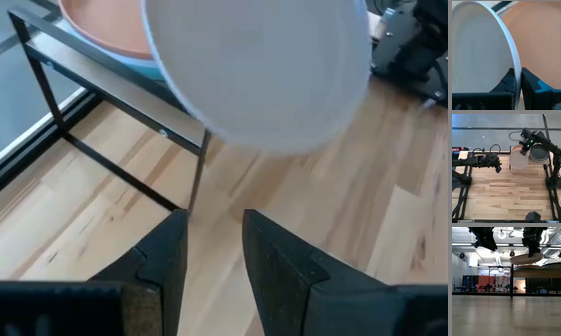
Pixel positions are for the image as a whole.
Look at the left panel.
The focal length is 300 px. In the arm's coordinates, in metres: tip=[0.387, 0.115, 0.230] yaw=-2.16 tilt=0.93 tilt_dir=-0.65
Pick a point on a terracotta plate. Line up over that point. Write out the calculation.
Terracotta plate: at (105, 26)
Where the gripper would land: (185, 318)
Error right in the image ≈ -0.090 m
Error up in the image ≈ 0.241 m
Image right, in the arm's axes = (cos(yaw), sin(yaw)) = (cos(-2.16), sin(-2.16)) = (-0.556, -0.831)
Image up, in the arm's axes = (-sin(yaw), cos(yaw)) = (0.831, -0.556)
Move = error right × image right + error up × image up = -0.090 × (-0.556, -0.831) + 0.241 × (0.831, -0.556) = (0.250, -0.059) m
Goal = tip + move = (0.387, 0.115) + (0.250, -0.059) = (0.637, 0.056) m
Length of the move = √(0.250² + (-0.059)²) = 0.257 m
Lined up already (within 0.02 m)? 0.257 ≥ 0.02, so no
